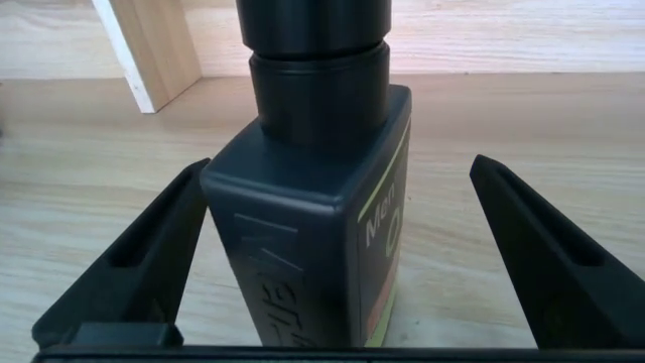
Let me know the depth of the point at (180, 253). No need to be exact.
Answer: approx. 4 inches
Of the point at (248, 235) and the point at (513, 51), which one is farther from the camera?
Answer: the point at (513, 51)
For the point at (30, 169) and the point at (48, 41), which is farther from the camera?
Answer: the point at (48, 41)
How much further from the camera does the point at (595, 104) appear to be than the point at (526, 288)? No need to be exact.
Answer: approx. 8 inches
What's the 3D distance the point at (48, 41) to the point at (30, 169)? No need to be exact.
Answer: approx. 10 inches
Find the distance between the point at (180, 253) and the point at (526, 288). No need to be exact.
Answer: approx. 4 inches
